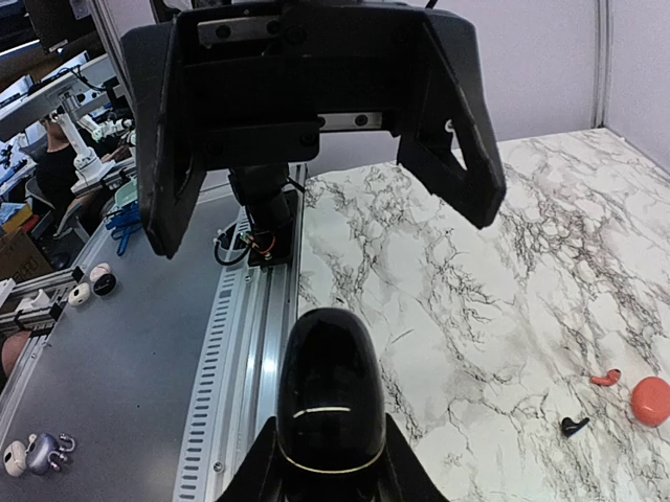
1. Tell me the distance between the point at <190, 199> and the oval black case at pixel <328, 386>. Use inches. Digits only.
2.8
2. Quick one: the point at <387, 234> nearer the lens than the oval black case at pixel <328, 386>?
No.
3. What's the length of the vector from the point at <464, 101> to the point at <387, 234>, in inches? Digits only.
17.0
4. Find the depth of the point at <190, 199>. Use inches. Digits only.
4.2
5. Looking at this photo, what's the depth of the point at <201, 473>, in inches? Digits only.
12.0
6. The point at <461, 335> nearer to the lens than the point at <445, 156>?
No.
